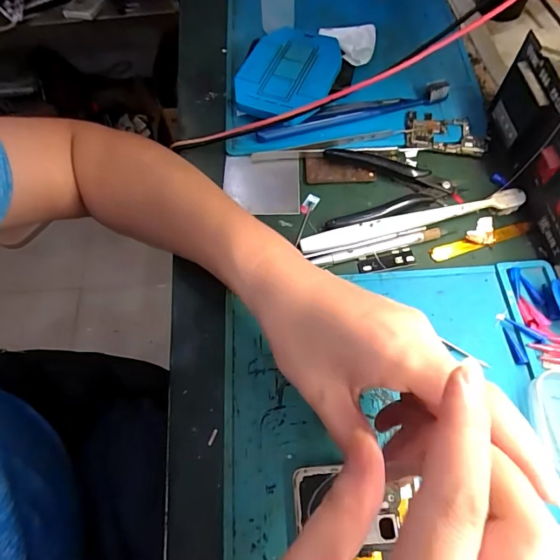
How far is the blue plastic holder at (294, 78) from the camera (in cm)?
39.7
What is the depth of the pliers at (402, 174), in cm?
34.3
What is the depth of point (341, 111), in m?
0.37
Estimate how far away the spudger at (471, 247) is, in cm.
32.2
